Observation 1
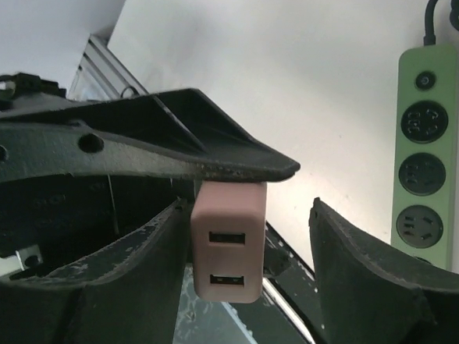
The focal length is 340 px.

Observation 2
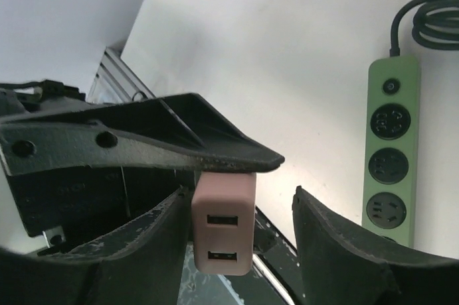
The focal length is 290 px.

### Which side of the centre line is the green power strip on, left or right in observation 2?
right

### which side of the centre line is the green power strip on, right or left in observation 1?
right

